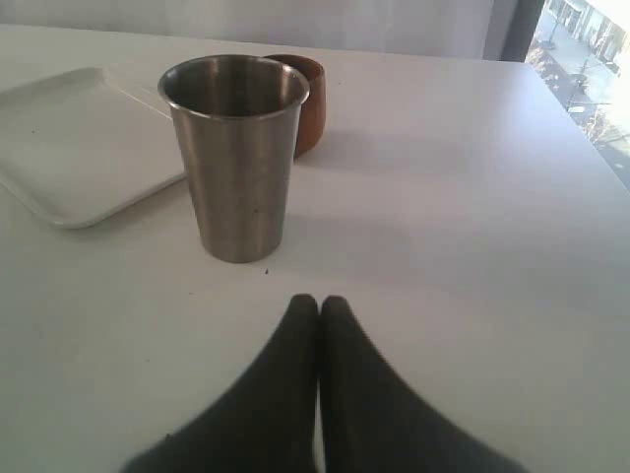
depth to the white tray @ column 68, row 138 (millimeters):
471
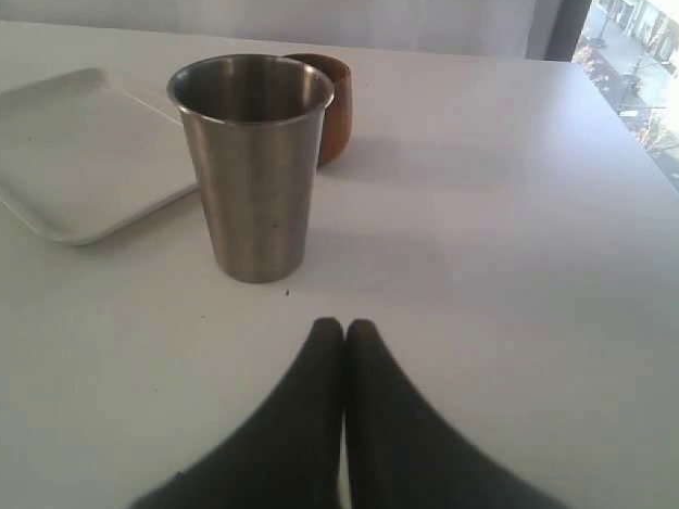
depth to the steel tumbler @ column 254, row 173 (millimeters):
277
